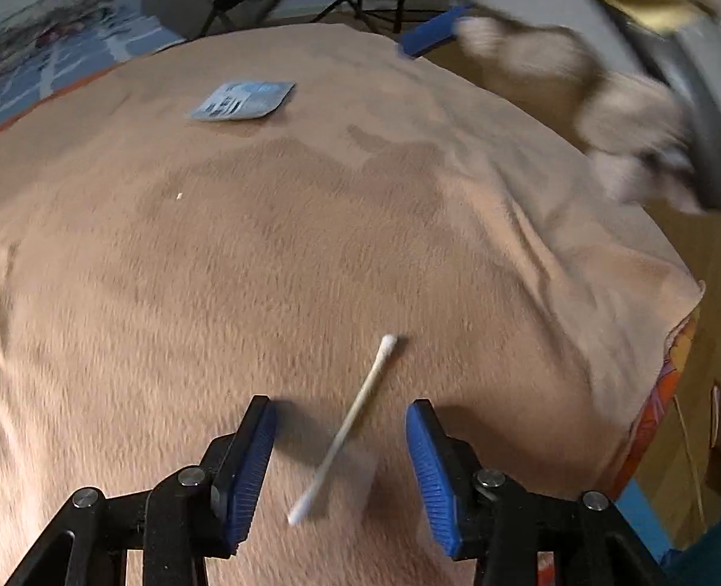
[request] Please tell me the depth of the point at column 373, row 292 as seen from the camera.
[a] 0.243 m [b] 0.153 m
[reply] [b] 0.153 m
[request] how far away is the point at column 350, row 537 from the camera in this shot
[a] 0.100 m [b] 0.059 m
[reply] [a] 0.100 m
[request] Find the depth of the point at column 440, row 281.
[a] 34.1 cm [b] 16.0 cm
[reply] [b] 16.0 cm
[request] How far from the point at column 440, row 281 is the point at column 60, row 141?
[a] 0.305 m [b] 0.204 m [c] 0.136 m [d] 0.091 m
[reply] [a] 0.305 m
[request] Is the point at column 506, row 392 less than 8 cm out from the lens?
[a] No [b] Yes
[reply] [a] No
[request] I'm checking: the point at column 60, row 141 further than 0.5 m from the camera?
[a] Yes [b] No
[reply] [b] No
